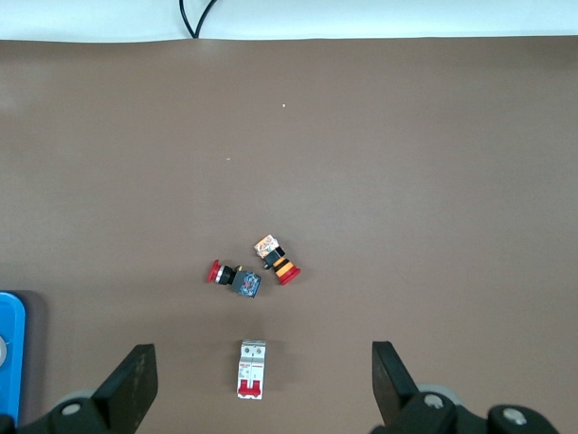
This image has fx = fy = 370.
Q1. In this picture, how far from the camera is the spot at (215, 262)?
A1. Approximately 56.4 centimeters.

Q2. Tell me the distance between the spot at (215, 262) and the white circuit breaker near (253, 369).
A2. Approximately 16.5 centimeters.

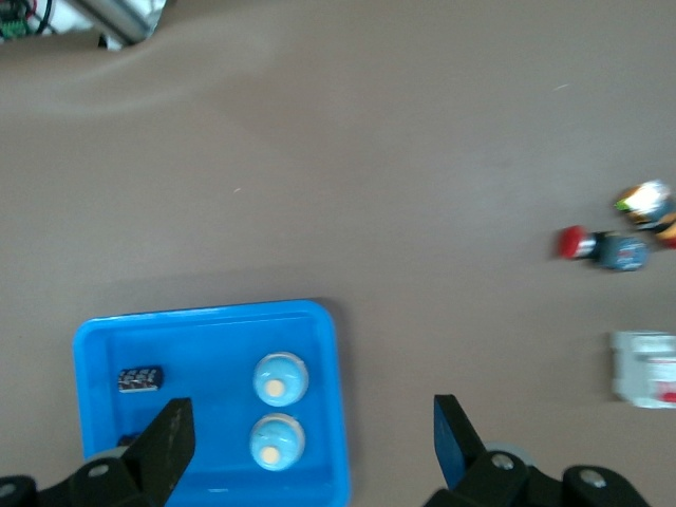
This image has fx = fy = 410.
Q3. In this picture, how far from the camera is the white circuit breaker near (643, 369)?
A3. Approximately 42.2 centimeters.

Q4. Tell me the distance between the spot at (338, 343) and the white circuit breaker near (643, 369).
A4. Approximately 32.9 centimeters.

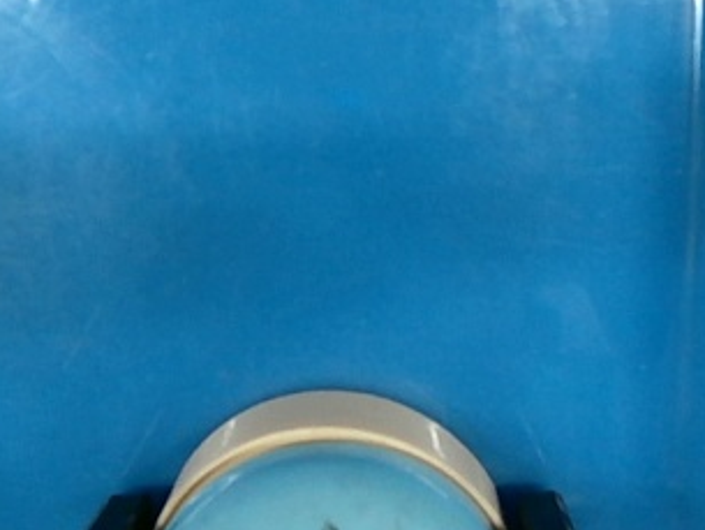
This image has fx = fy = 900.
Q5. In this picture, how far from the camera is the spot at (162, 484)?
A5. Approximately 15.8 centimeters.

Q6. Tell me the distance between the spot at (271, 262) and the spot at (703, 40).
A6. Approximately 7.8 centimeters.

